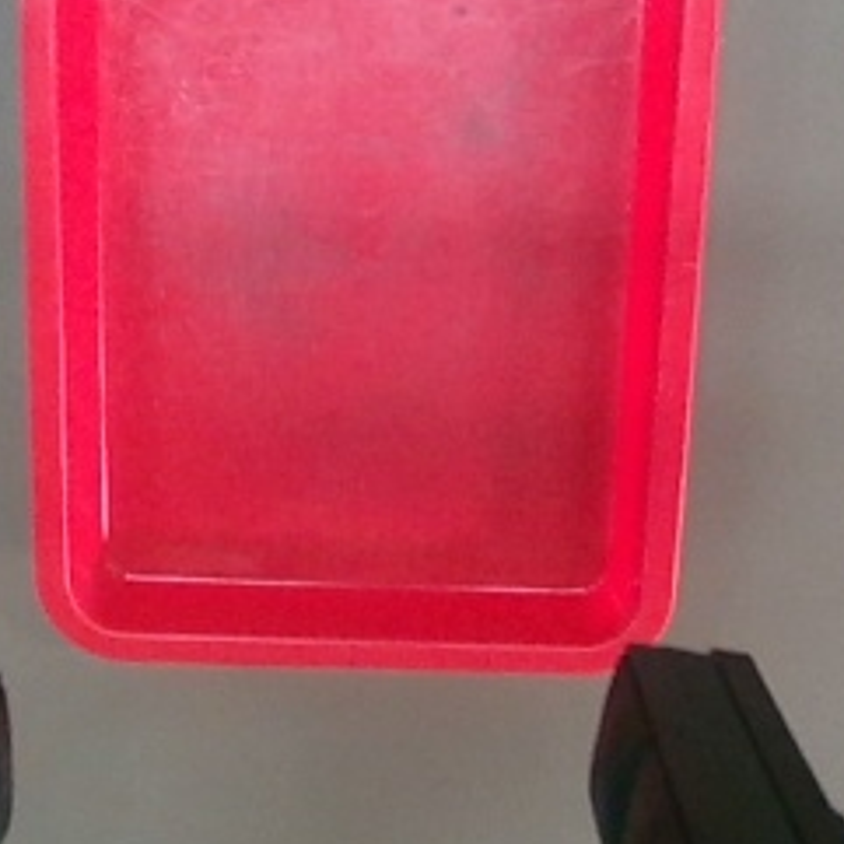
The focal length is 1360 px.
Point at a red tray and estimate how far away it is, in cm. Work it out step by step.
Pixel: (372, 99)
Edge pixels: (31, 245), (699, 263)
Span in pixels = √((699 − 31)² + (263 − 245)²) = 668 px
Real span ≈ 26.3 cm
Depth = focal length × real span / span in pixels = 1360 × 26.3 / 668 = 53.5 cm
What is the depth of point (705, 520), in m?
0.582
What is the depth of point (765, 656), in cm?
59.4
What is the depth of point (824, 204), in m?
0.554
